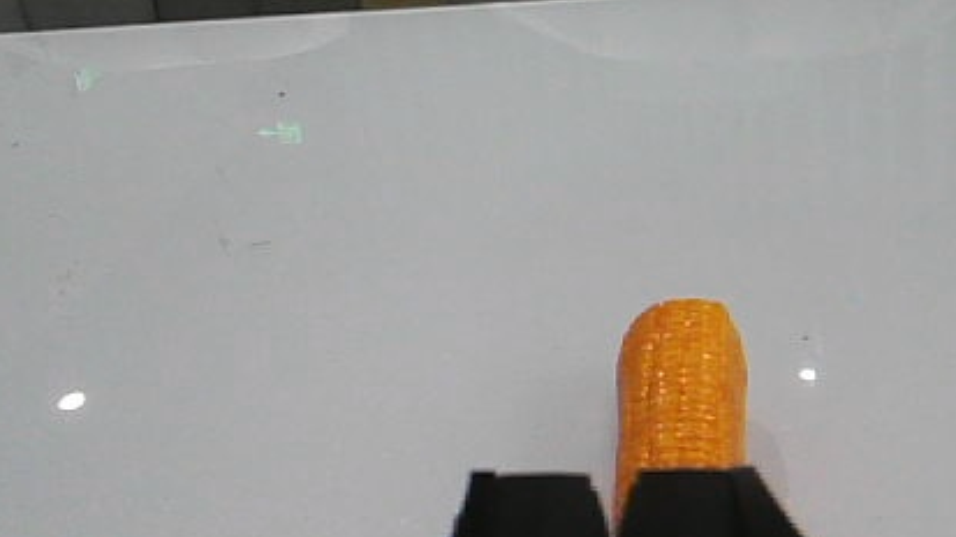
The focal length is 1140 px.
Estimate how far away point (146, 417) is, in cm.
44.3
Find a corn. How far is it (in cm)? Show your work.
Position in the image: (684, 369)
Edge pixels: (618, 410), (743, 412)
Size in pixels = sqrt((743 - 618)^2 + (412 - 410)^2) = 125 px
True size: about 3.9 cm
Distance from the camera = focal length * true size / size in pixels = 1140 * 3.9 / 125 = 35.6 cm
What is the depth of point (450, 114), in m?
0.70
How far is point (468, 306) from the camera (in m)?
0.49
